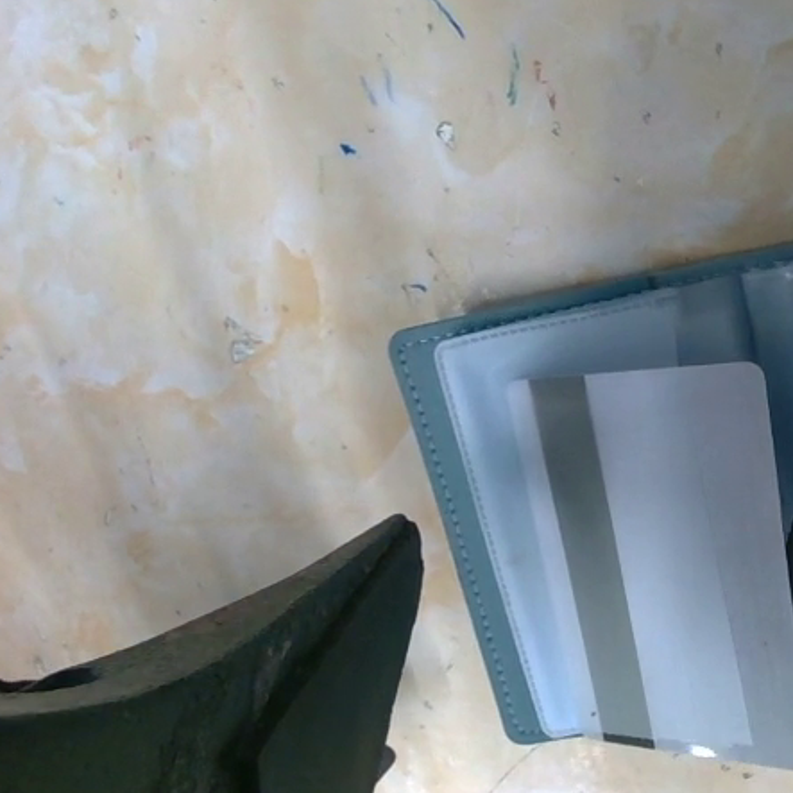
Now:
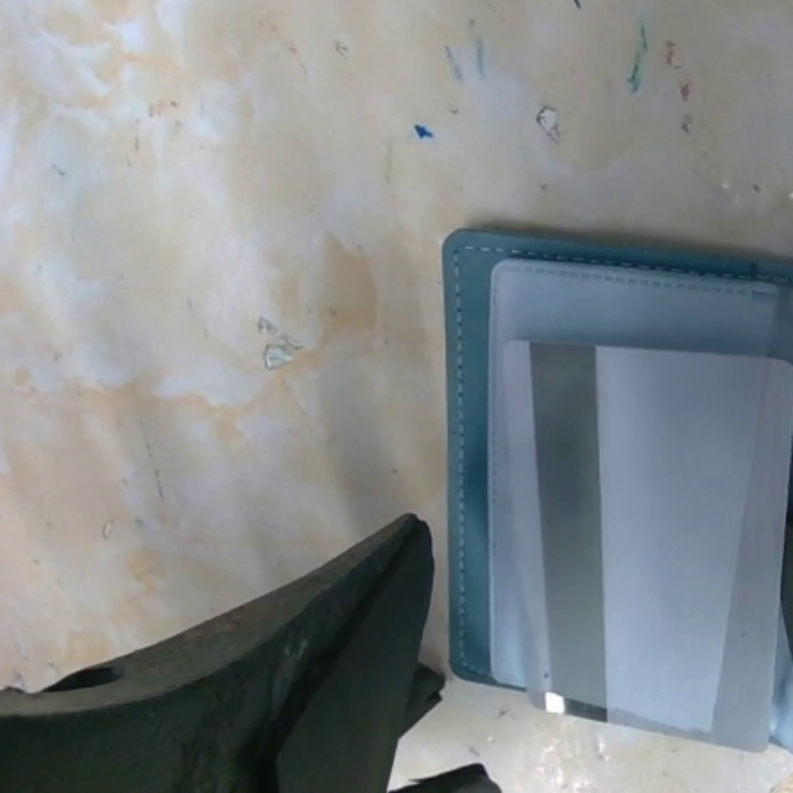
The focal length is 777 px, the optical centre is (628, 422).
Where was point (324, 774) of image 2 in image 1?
on the gripper
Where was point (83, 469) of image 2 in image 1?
[86, 463]
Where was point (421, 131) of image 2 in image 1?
[346, 149]
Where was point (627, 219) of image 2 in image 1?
[516, 212]
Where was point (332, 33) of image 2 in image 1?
[270, 71]
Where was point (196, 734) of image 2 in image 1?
on the gripper
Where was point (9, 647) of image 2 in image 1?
[30, 631]
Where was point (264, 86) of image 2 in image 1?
[219, 119]
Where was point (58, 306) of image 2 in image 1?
[61, 318]
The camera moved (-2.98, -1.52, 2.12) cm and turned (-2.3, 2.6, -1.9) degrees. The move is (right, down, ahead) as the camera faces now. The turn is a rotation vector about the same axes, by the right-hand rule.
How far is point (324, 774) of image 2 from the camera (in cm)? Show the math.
Same point in image 1: it moves with the camera, so can't triangulate
Depth by eye: about 9.4 cm
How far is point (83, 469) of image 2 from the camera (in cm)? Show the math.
Same point in image 1: (86, 463)
Lens distortion: too large to triangulate
Depth by eye: about 20.7 cm
